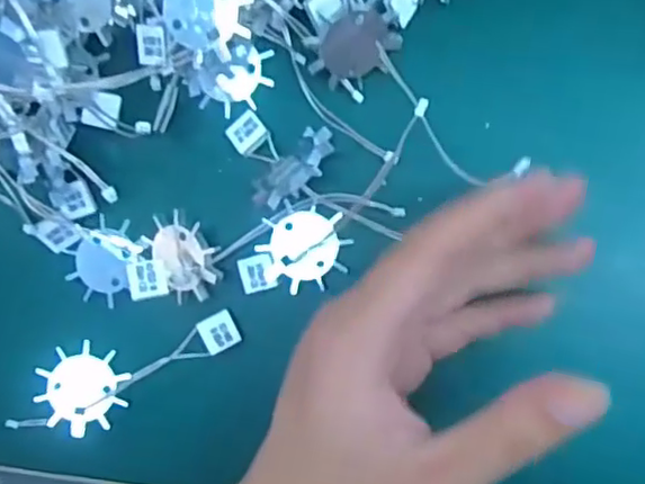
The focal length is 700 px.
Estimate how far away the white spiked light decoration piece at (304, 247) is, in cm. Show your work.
Edges: (255, 247), (340, 247)
Real span ≈ 3.7 cm
Apparent span = 340 - 255 = 85 px
Distance = focal length * real span / apparent span = 700 * 3.7 / 85 = 30.5 cm
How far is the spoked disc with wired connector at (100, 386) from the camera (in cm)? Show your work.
Edges: (5, 424), (240, 332)
Real span ≈ 11.2 cm
Apparent span = sqrt((240 - 5)^2 + (424 - 332)^2) = 252 px
Distance = focal length * real span / apparent span = 700 * 11.2 / 252 = 31.1 cm
